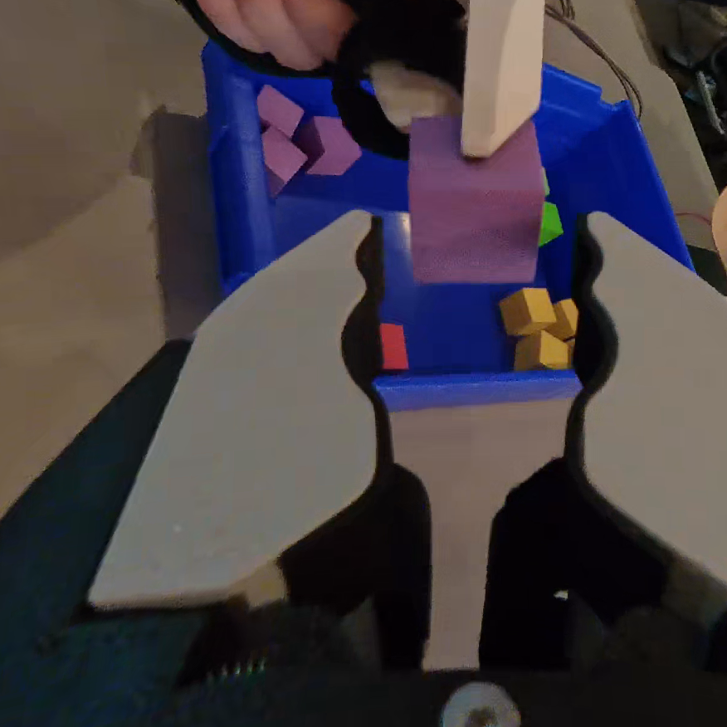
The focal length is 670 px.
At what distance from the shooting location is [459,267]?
0.133m

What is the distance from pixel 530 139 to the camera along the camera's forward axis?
0.127m

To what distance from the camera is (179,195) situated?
353 mm

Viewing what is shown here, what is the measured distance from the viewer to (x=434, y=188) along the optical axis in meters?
0.121

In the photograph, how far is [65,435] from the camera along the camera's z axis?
29.6cm

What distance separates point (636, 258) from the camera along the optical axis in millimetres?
104

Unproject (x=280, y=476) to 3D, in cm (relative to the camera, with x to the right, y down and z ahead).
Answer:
(-0.8, 1.1, 7.9)

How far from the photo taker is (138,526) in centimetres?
7.7

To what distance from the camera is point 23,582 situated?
7.4 cm

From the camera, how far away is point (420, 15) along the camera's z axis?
0.160 meters
